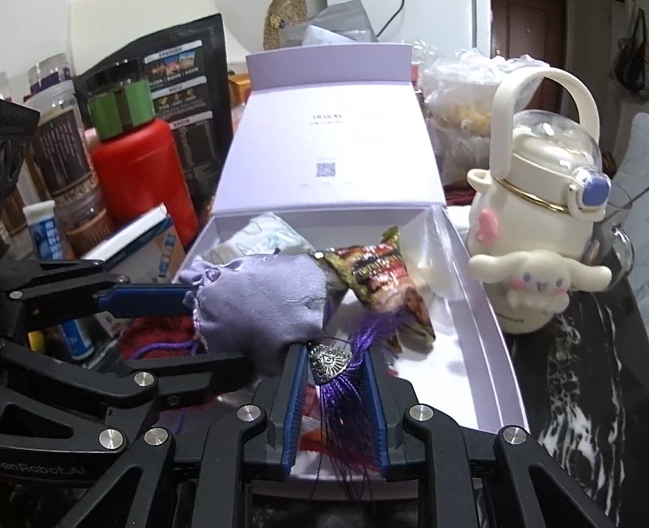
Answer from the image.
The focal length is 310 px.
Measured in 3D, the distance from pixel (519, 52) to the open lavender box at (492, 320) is 382.1 centimeters.
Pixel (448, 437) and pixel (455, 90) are 38.1 centimeters apart.
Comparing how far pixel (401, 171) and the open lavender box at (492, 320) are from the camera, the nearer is the open lavender box at (492, 320).
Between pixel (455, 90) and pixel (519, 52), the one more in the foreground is pixel (455, 90).
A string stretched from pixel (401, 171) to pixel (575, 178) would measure 17.6 centimeters.
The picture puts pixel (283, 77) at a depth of 36.8 centimeters.
